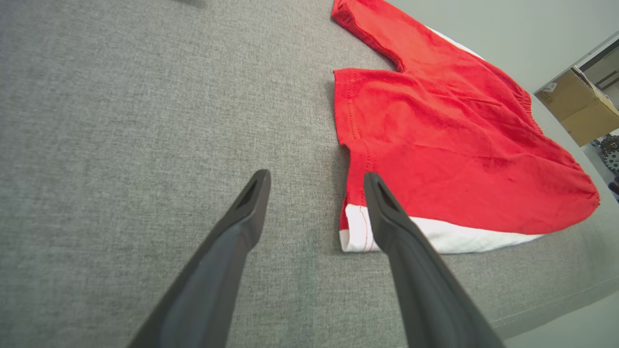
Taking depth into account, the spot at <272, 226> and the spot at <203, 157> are 5.1 cm apart.
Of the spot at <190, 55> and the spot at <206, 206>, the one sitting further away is the spot at <190, 55>.
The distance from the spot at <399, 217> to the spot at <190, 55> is 15.3 cm.
